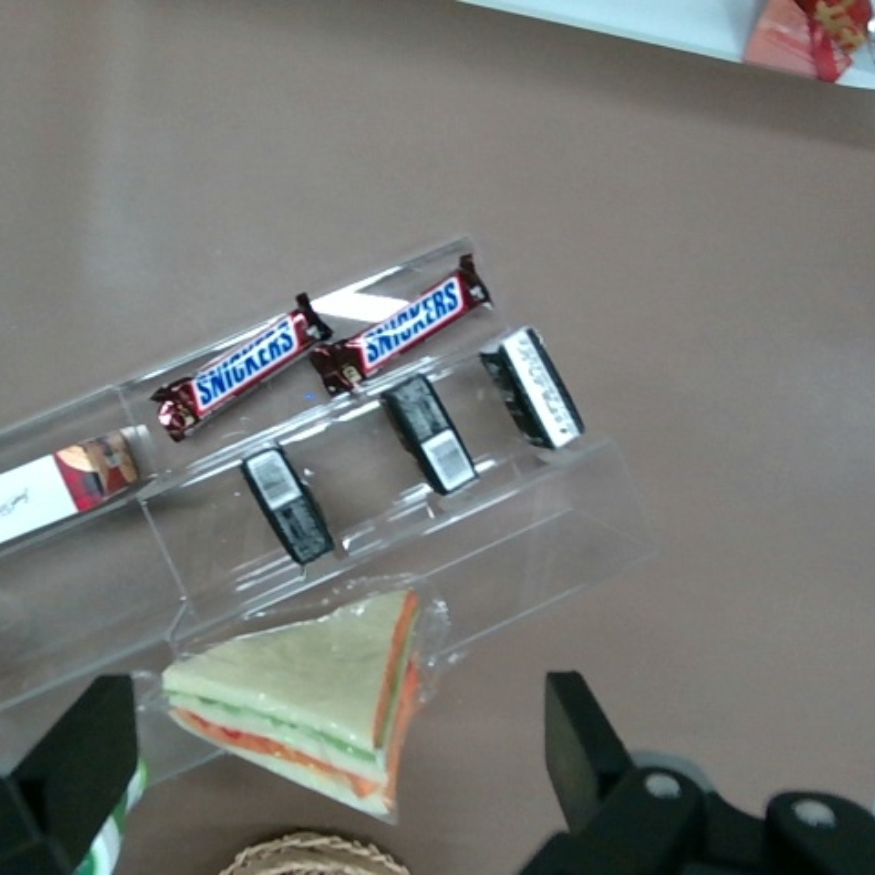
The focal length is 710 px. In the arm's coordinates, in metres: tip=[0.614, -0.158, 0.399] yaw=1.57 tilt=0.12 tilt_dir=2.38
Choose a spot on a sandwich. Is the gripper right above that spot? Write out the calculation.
Sandwich: pixel (312, 700)
Spot straight below the gripper: (339, 487)
Error right in the image: about -0.015 m
Error up in the image: about -0.077 m
Image right, in the arm's axes = (cos(yaw), sin(yaw)) = (cos(1.57), sin(1.57)) = (0.001, 1.000)
Image up, in the arm's axes = (-sin(yaw), cos(yaw)) = (-1.000, 0.001)
Move = error right * image right + error up * image up = -0.015 * (0.001, 1.000) + (-0.077) * (-1.000, 0.001) = (0.077, -0.015) m
Target = tip + move = (0.614, -0.158) + (0.077, -0.015) = (0.691, -0.173) m
Distance to move = sqrt(0.077^2 + (-0.015)^2) = 0.078 m
Lined up (within 0.02 m)? 0.078 >= 0.02, so no
